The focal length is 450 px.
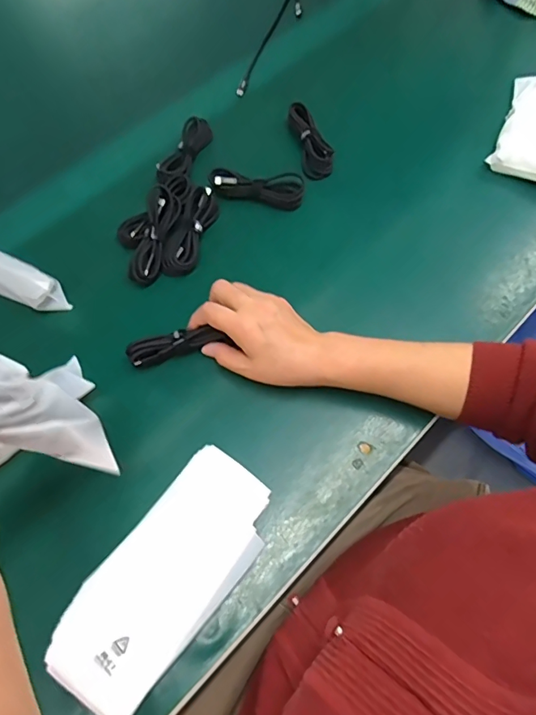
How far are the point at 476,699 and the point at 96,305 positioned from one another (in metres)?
0.46

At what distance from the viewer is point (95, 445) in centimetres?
31.9

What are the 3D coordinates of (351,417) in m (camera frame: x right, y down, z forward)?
(0.078, 0.056, 0.427)

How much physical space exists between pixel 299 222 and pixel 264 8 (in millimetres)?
425

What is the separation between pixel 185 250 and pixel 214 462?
23.5 cm

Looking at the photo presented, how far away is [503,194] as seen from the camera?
553 mm

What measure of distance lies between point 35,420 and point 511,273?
1.597ft

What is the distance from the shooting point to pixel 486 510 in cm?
25.9

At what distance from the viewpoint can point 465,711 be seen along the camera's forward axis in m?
0.19

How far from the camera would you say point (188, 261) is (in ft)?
1.62

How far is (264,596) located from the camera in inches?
14.48

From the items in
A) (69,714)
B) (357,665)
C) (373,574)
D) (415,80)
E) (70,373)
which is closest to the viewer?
(357,665)

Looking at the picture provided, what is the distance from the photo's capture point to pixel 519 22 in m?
0.70

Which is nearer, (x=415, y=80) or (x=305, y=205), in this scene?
(x=305, y=205)

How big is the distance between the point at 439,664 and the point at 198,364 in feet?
1.04

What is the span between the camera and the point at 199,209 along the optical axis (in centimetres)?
51.5

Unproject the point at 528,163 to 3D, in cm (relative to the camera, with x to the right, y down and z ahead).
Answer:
(31.0, -23.1, 53.8)

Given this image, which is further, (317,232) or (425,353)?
(317,232)

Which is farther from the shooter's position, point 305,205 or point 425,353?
point 305,205

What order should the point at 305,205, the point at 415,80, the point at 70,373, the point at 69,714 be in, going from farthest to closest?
the point at 415,80 → the point at 305,205 → the point at 70,373 → the point at 69,714

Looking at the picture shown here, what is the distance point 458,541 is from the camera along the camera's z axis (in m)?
0.25

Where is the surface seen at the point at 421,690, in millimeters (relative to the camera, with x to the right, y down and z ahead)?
(69, 150, 203)

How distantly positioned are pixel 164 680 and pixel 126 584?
0.247 ft
